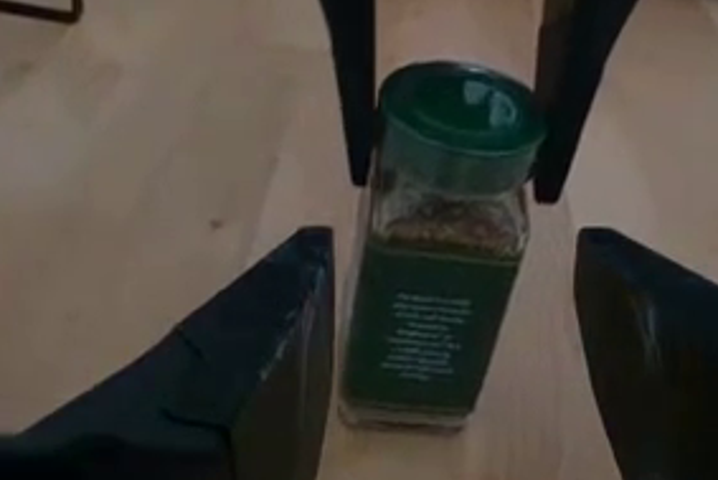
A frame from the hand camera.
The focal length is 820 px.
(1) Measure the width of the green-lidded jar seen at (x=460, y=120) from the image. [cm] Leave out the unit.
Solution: 3.9
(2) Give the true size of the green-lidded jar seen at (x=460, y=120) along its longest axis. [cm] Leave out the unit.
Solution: 10.4
